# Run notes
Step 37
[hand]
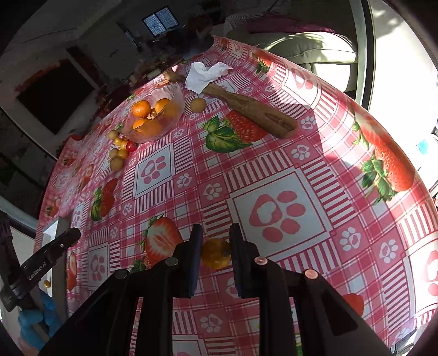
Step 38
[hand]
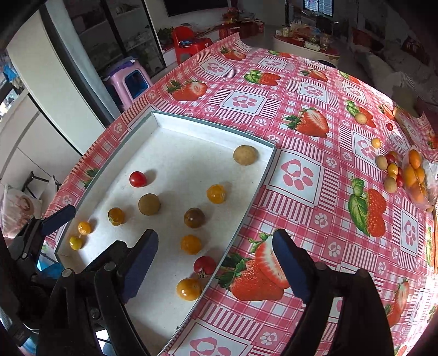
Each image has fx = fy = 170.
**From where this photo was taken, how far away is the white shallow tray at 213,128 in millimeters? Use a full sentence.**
Seen from the camera, the white shallow tray at 213,128 lies at a depth of 220 millimeters.

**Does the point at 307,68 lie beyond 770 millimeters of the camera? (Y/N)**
N

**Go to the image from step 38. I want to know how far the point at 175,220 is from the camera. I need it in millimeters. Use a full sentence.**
The point at 175,220 sits 192 millimeters from the camera.

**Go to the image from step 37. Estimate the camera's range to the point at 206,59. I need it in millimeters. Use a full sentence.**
The distance between the lens and the point at 206,59 is 403 millimeters.

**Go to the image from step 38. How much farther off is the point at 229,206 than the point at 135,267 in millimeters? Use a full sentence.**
The depth gap between the point at 135,267 and the farther point at 229,206 is 118 millimeters.

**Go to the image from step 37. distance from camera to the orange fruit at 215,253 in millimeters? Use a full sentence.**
Looking through the camera, the orange fruit at 215,253 is about 104 millimeters away.

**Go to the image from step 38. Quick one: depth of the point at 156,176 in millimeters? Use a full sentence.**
The point at 156,176 is at a depth of 225 millimeters.

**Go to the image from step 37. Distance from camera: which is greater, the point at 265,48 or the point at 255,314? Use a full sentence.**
Seen from the camera, of the point at 265,48 and the point at 255,314 the further one is the point at 265,48.

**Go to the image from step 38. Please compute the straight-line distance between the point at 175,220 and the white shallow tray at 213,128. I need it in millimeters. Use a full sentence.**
Between the point at 175,220 and the white shallow tray at 213,128, the distance is 131 millimeters.

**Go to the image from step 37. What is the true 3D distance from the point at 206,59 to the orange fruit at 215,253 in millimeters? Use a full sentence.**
The direct distance between the point at 206,59 and the orange fruit at 215,253 works out to 524 millimeters.

